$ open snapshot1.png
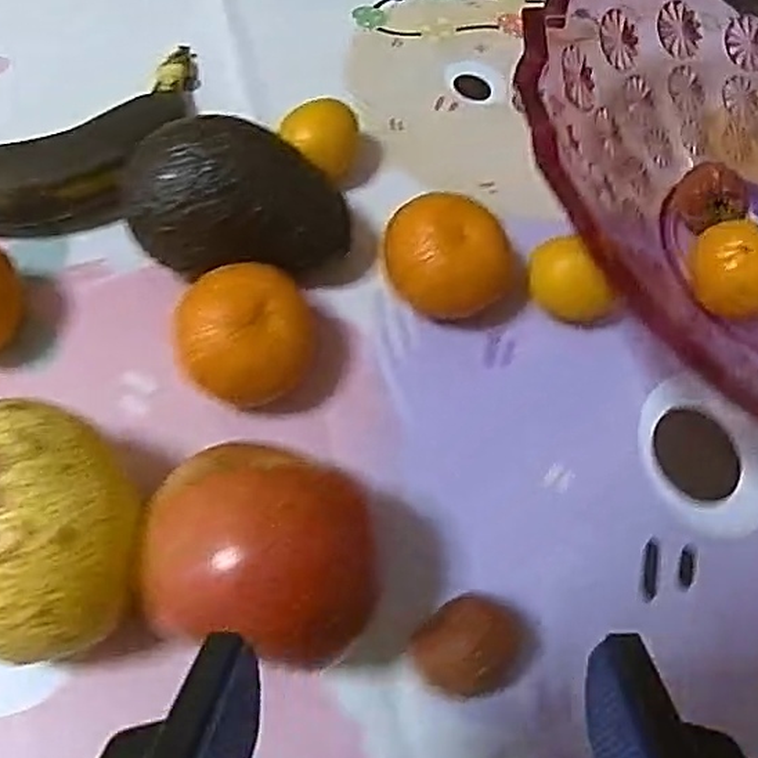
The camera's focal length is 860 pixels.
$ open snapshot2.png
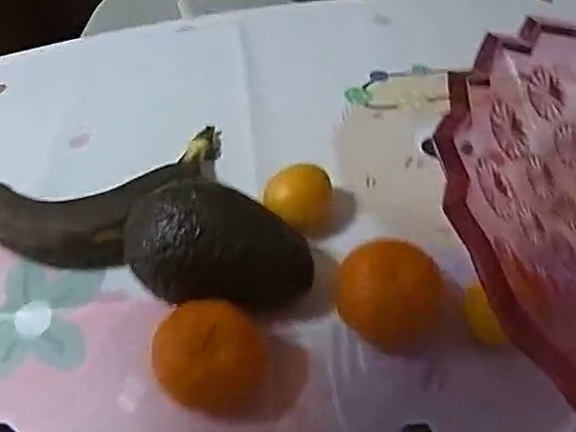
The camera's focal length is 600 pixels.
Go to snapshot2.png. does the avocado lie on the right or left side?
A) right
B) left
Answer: B
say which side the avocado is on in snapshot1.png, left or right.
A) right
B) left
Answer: B
